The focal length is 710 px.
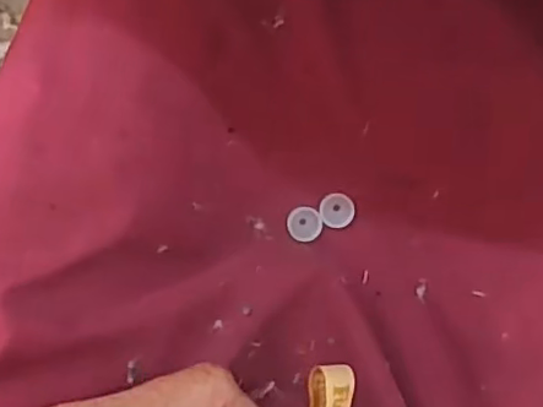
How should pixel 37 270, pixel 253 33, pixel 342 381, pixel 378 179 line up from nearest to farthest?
1. pixel 342 381
2. pixel 37 270
3. pixel 253 33
4. pixel 378 179

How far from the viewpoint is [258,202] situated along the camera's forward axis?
0.340 m

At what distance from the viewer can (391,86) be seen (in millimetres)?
323

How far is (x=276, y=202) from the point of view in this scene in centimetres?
34.2

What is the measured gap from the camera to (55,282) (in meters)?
0.278

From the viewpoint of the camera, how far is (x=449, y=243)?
32.7cm

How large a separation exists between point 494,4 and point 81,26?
0.174 meters

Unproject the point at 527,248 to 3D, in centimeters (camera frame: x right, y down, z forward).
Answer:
(11.4, 2.0, 31.0)

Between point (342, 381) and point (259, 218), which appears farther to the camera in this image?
point (259, 218)

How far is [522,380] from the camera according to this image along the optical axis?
307 millimetres

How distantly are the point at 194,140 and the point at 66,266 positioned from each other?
73 millimetres

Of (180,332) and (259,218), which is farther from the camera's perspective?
(259,218)

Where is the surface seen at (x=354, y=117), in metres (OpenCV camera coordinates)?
(0.039, -0.041, 0.330)

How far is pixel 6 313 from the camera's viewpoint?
27.4 centimetres

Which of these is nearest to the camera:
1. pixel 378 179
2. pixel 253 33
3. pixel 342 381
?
pixel 342 381

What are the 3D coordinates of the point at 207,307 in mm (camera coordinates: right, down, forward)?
(-27, 44, 298)

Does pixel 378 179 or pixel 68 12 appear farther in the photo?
pixel 378 179

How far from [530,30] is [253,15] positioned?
119 millimetres

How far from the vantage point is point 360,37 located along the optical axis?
317mm

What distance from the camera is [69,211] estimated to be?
0.283m

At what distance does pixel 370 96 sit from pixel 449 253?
8.2 centimetres

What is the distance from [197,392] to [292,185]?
146 millimetres

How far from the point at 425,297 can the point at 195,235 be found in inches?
4.44
